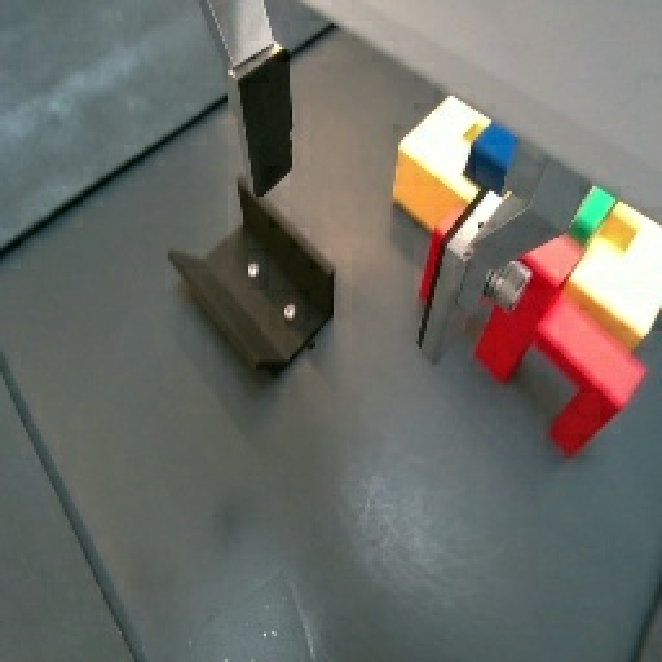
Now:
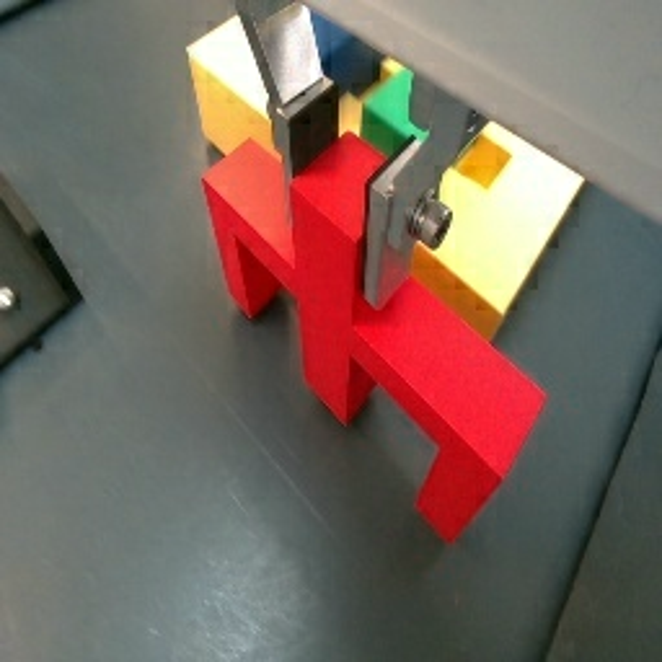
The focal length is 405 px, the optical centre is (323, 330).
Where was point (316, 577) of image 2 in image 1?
[521, 496]
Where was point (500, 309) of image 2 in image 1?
[643, 332]
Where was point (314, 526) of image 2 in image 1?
[514, 465]
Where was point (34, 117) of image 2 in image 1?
hidden
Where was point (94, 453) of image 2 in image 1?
[365, 415]
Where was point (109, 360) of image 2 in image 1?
[361, 356]
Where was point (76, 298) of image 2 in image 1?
[330, 315]
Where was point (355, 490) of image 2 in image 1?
[538, 445]
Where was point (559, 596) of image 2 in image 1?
out of view
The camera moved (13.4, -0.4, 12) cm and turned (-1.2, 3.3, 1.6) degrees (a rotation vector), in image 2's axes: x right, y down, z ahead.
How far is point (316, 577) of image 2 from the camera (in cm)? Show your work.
In image 1: (521, 496)
Lens distortion: small, but non-square pixels can throw off triangulation
Depth ≈ 18.5 cm
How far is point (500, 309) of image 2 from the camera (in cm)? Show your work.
In image 1: (643, 332)
Lens distortion: small
With the camera's turn undone = (643, 332) rotated by (1.2, -3.3, -1.6) degrees = (607, 315)
Disparity in x = 607 - 500 = 107 px
Pixels from centre = 607 - 323 = 284 px
Depth = (focal length * move right - pixels from centre * move ahead) / disparity = (405 * 13.4 - 284 * 12) / 107 = (5427 - 3408) / 107 = 2019 / 107 = 18.9 cm
